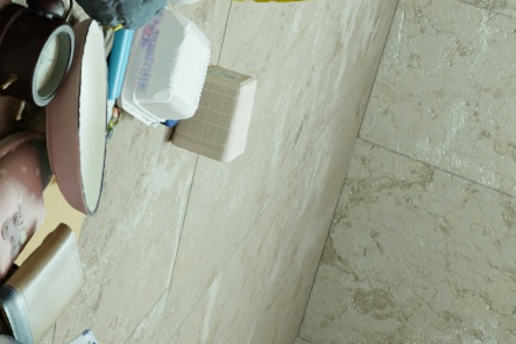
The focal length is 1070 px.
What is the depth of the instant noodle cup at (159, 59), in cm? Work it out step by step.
Opposite edges: (177, 11), (149, 124)
Real size ≈ 13.8 cm
Apparent size = √((177 − 149)² + (124 − 11)²) = 116 px
Depth = focal length × real size / apparent size = 1070 × 13.8 / 116 = 127.3 cm
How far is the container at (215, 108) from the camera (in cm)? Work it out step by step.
Opposite edges: (230, 70), (202, 156)
Real size ≈ 12.8 cm
Apparent size = √((230 − 202)² + (156 − 70)²) = 90 px
Depth = focal length × real size / apparent size = 1070 × 12.8 / 90 = 152.2 cm
